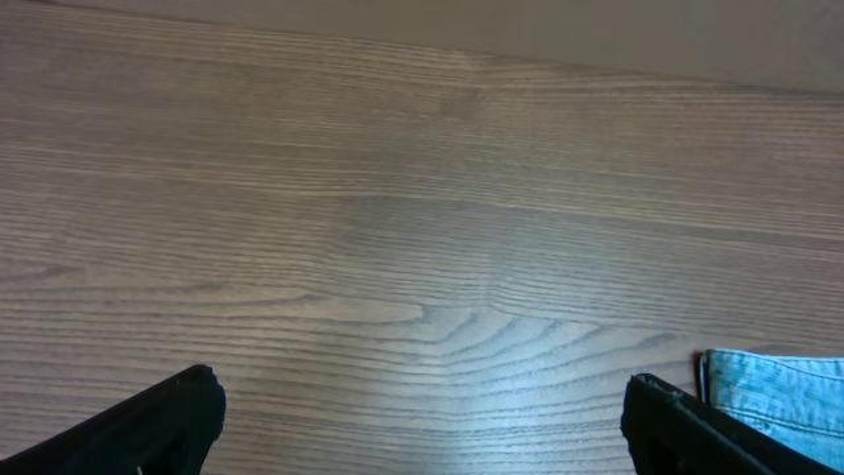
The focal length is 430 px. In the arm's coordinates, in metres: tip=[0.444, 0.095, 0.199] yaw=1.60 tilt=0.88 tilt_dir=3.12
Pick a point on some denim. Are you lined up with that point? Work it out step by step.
Denim: pixel (778, 391)
Where the gripper would land if it went straight down: (402, 418)
Gap right in the picture ~ 0.262 m
Gap up in the picture ~ 0.019 m
Picture right, in the arm's axes = (cos(yaw), sin(yaw)) = (cos(1.60), sin(1.60)) = (-0.029, 1.000)
Picture up, in the arm's axes = (-sin(yaw), cos(yaw)) = (-1.000, -0.029)
Move = gap right * picture right + gap up * picture up = 0.262 * (-0.029, 1.000) + 0.019 * (-1.000, -0.029) = (-0.027, 0.261) m
Target = tip + move = (0.444, 0.095) + (-0.027, 0.261) = (0.417, 0.356) m
Distance to move = sqrt((-0.027)**2 + 0.261**2) = 0.262 m
Lined up (within 0.02 m)? 0.262 >= 0.02, so no
